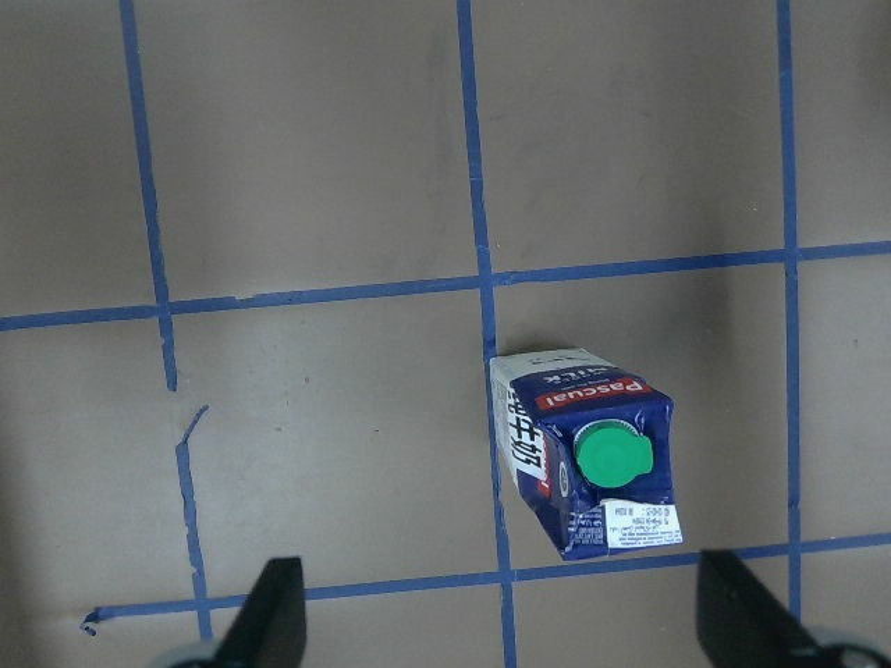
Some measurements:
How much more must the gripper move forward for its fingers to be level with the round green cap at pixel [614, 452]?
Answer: 15.2 centimeters
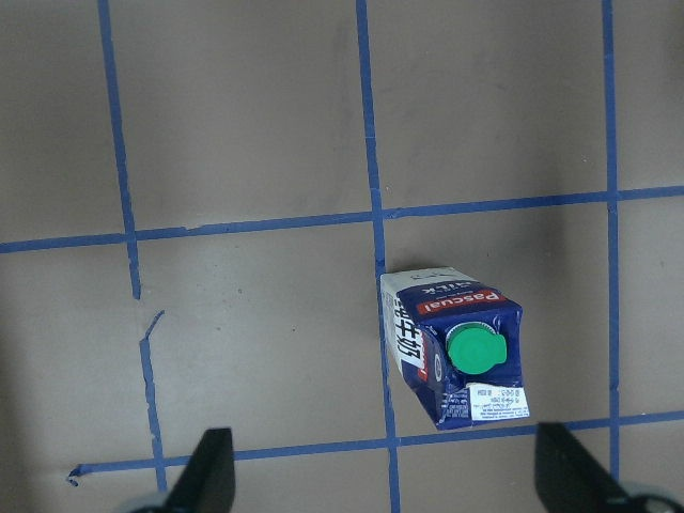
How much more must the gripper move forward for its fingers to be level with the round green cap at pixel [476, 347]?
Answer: 15.1 centimeters
